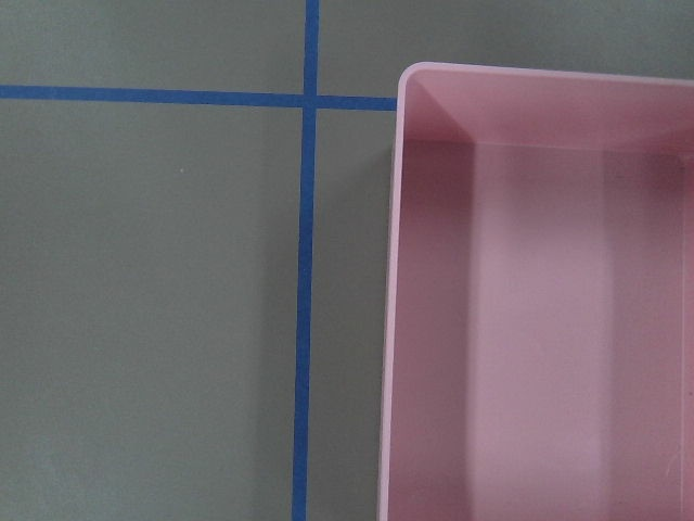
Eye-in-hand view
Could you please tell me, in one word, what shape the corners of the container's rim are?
Rounded
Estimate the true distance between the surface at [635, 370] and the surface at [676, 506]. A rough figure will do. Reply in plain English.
Approximately 102 millimetres.
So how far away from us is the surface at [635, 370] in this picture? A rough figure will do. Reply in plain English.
I'd say 370 millimetres.
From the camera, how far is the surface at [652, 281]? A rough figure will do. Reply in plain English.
I'd say 375 millimetres.
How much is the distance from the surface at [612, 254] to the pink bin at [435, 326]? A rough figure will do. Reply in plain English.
Just about 143 millimetres.
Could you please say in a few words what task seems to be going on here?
Unclear; only an empty container is in view
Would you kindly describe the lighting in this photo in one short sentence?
The lighting is rather dim, with soft shadows beside and inside the container.
